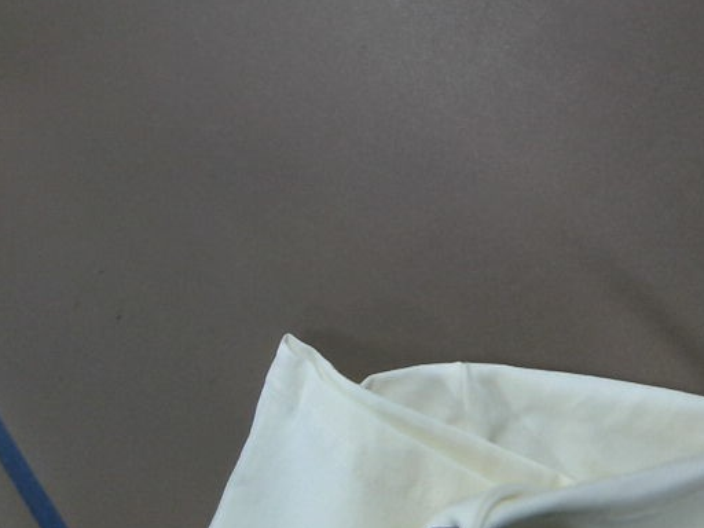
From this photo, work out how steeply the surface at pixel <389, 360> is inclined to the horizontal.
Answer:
0 deg
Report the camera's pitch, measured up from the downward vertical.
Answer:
18 deg
